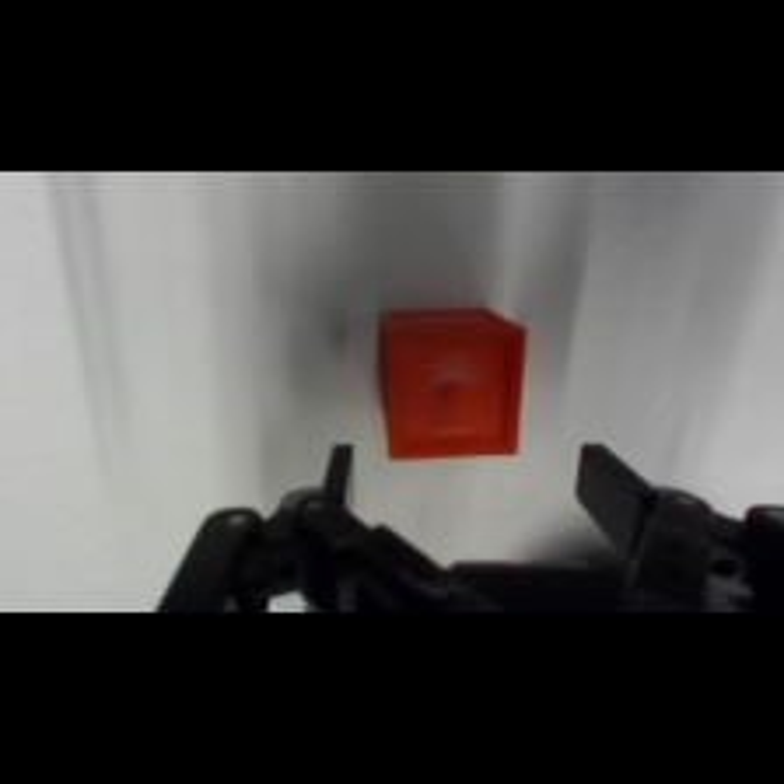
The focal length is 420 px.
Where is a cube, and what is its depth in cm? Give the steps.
Location: (453, 383)
Endpoints: (383, 383), (519, 383)
Size in the image = 519 − 383 = 136 px
True size ≈ 5.4 cm
Distance from the camera = focal length × true size / size in the image = 420 × 5.4 / 136 = 16.7 cm
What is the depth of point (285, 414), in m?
0.220
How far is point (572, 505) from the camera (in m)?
0.246
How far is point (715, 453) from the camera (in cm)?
24.0
